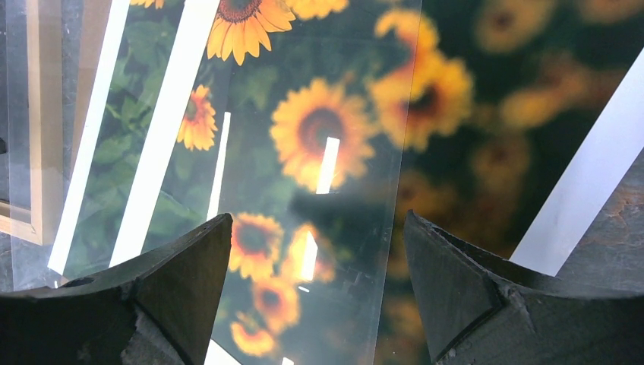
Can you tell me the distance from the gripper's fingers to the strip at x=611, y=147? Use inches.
4.6 in

